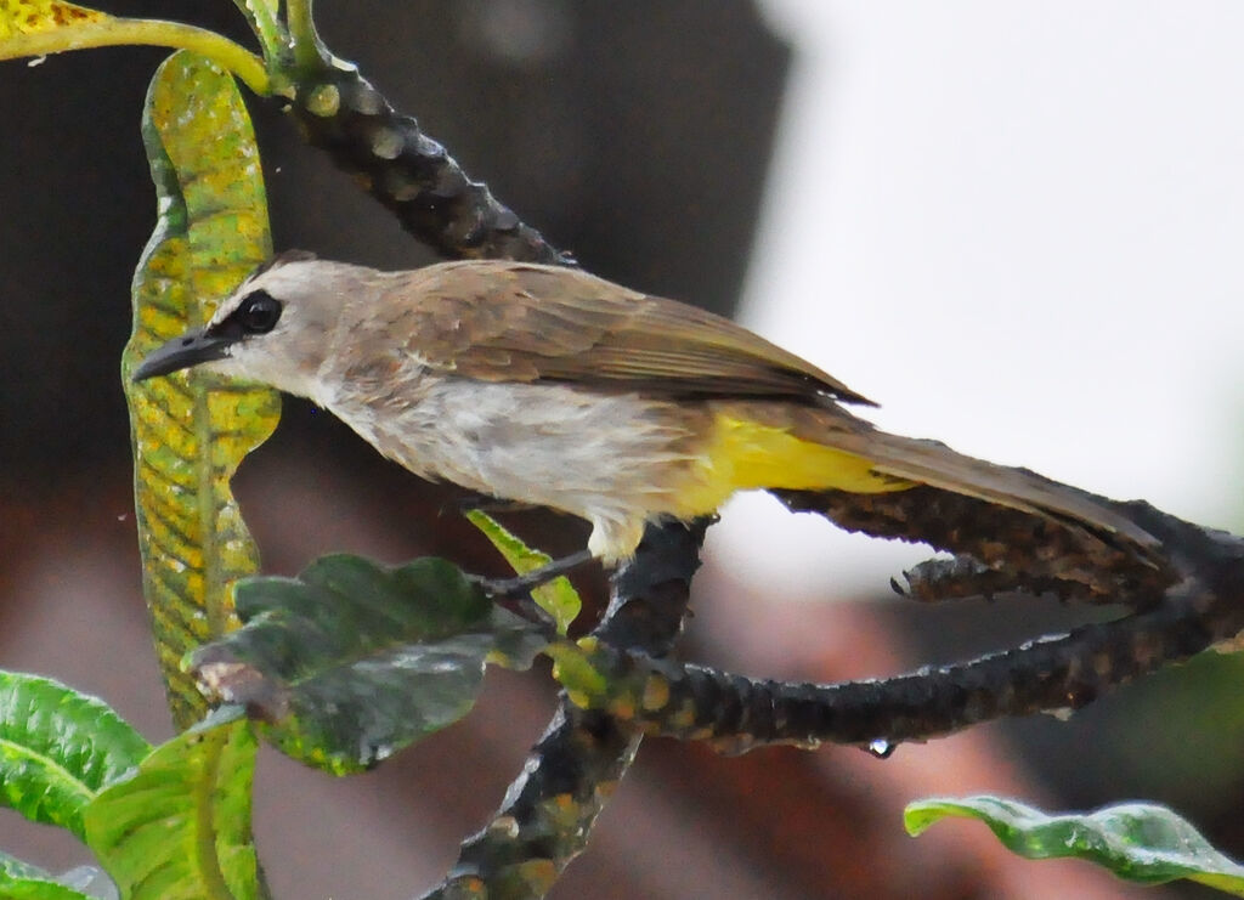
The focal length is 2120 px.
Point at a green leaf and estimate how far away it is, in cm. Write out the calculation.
Location: (192, 402)
Edge pixels: (187, 725), (197, 58)
Size in the image = √((197 - 187)² + (725 - 58)²) = 667 px
Physical size ≈ 11.6 cm
Depth = focal length × physical size / size in the image = 2120 × 11.6 / 667 = 36.9 cm
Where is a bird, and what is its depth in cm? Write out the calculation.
Location: (580, 392)
Edge pixels: (169, 340), (1154, 542)
Size in the image = √((1154 - 169)² + (542 - 340)²) = 1005 px
Physical size ≈ 19.2 cm
Depth = focal length × physical size / size in the image = 2120 × 19.2 / 1005 = 40.5 cm
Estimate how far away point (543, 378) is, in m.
0.407
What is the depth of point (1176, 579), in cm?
35.5
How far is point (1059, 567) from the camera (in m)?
0.360
